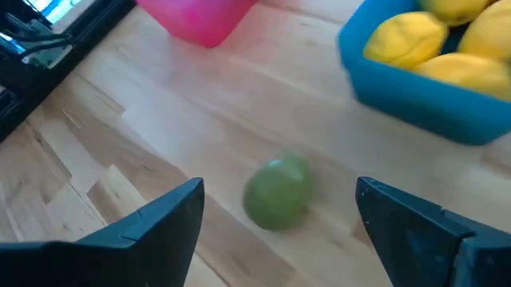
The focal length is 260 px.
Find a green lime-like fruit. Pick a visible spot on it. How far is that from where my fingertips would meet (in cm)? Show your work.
Where the fingertips would meet: at (285, 188), depth ≈ 10.9 cm
Green lime-like fruit: at (277, 198), depth ≈ 17.7 cm
Forward = object depth − fingertip depth = 17.7 − 10.9 = 6.8 cm
Right of the fingertips ≈ 0.1 cm
Down from the fingertips ≈ 1.8 cm
Straight-line distance = √(forward² + right² + down²) = √(6.8² + 0.1² + 1.8²) = 7.0 cm
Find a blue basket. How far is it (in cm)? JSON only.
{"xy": [461, 115], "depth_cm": 15.8}
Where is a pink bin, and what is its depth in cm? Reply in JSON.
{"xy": [201, 21], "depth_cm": 28.3}
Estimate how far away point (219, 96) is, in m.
0.29
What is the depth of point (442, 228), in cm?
6.4
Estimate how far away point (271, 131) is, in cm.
24.7
